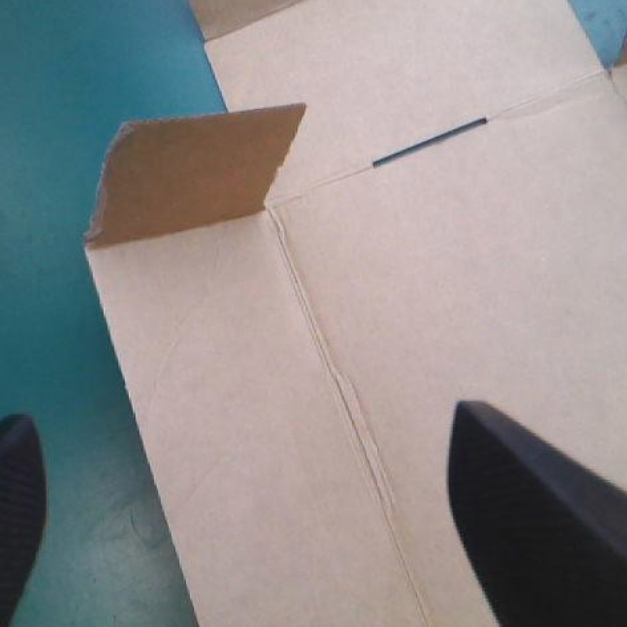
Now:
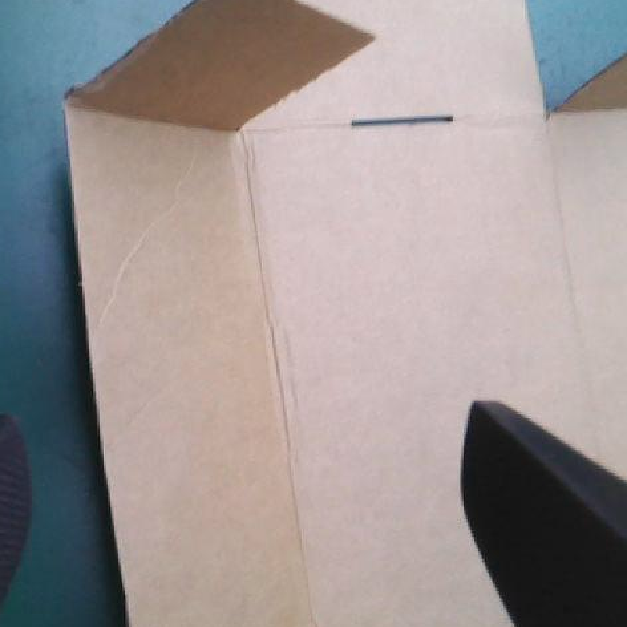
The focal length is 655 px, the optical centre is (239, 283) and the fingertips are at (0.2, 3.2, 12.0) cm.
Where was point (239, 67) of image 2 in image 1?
[202, 173]
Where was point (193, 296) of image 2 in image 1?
[240, 370]
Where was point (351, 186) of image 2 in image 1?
[387, 224]
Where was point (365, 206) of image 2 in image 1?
[408, 238]
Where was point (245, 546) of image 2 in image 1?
[338, 597]
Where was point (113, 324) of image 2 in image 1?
[161, 413]
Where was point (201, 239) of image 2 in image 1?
[241, 318]
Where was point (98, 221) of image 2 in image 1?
[132, 331]
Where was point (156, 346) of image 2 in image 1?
[207, 422]
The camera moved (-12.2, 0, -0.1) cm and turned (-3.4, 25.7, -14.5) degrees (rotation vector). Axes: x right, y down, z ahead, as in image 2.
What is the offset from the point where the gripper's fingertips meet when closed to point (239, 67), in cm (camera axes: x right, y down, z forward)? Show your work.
In image 1: (202, 173)
Lens distortion: small
With the camera's turn undone = (202, 173) rotated by (3.4, -25.7, 14.5) degrees = (-81, 68)
Parallax in x = -81 - 239 = -320 px
Pixels from centre = -81 - 239 = -320 px
Depth = (focal length · move right - pixels from centre · move ahead) / parallax = (655 · (-12.2) - (-320) · (-0.1)) / (-320) = (-7991 - 32) / (-320) = -8023 / (-320) = 25.1 cm
Right of the camera = (x - centre x) · depth / focal length = (239 - 239) · 25.1 / 655 = 0.0 cm
Down from the camera = (y - centre y) · depth / focal length = (67 - 283) · 25.1 / 655 = -8.3 cm
From the fingertips = (right, down, depth) - fingertips = (0.0, -8.3, 25.1) - (0.2, 3.2, 12.0) = (-0.2, -11.5, 13.1) cm
Between the fingers? no
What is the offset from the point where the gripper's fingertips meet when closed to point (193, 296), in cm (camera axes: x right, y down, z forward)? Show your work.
In image 1: (240, 370)
Lens distortion: small
With the camera's turn undone = (240, 370) rotated by (3.4, -25.7, 14.5) degrees = (-91, 295)
Parallax in x = -91 - 193 = -284 px
Pixels from centre = -91 - 239 = -330 px
Depth = (focal length · move right - pixels from centre · move ahead) / parallax = (655 · (-12.2) - (-330) · (-0.1)) / (-284) = (-7991 - 33) / (-284) = -8024 / (-284) = 28.3 cm
Right of the camera = (x - centre x) · depth / focal length = (193 - 239) · 28.3 / 655 = -2.0 cm
Down from the camera = (y - centre y) · depth / focal length = (296 - 283) · 28.3 / 655 = 0.6 cm
From the fingertips = (right, down, depth) - fingertips = (-2.0, 0.6, 28.3) - (0.2, 3.2, 12.0) = (-2.2, -2.6, 16.3) cm
Between the fingers? no
